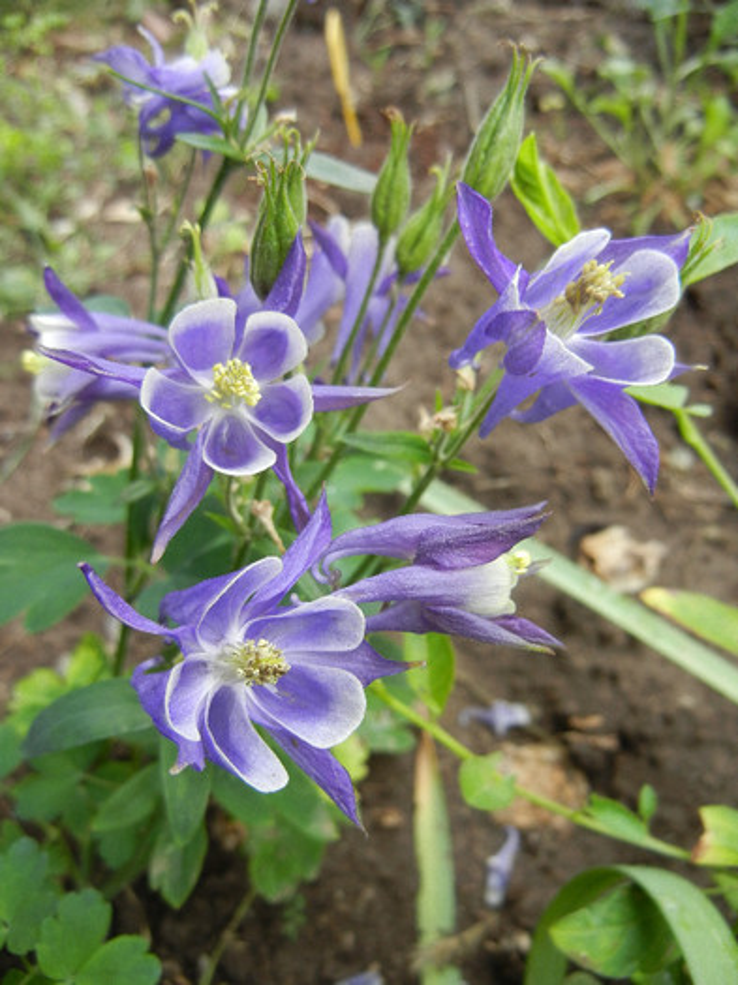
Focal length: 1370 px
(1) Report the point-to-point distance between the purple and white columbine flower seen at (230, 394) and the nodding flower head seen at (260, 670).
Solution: approx 56mm
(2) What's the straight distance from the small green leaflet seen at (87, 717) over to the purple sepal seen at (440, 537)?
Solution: Roughly 98mm.
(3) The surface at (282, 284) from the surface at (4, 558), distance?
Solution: approx 119mm
